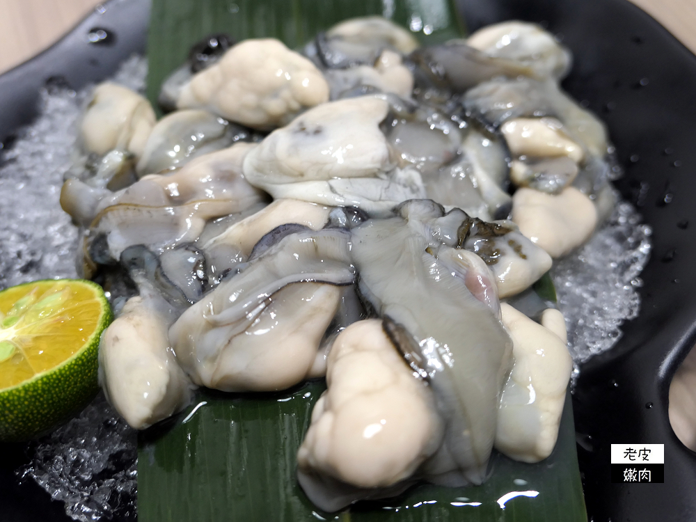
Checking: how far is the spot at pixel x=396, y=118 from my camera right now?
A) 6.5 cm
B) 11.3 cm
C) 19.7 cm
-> C
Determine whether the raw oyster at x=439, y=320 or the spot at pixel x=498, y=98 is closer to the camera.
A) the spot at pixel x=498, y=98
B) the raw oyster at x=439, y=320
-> B
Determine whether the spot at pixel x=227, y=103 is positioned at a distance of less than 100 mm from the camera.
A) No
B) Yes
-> A
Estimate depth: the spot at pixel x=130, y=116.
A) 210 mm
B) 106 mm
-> A
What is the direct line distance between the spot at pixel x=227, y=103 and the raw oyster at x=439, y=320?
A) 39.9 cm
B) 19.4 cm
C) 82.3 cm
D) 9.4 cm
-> D
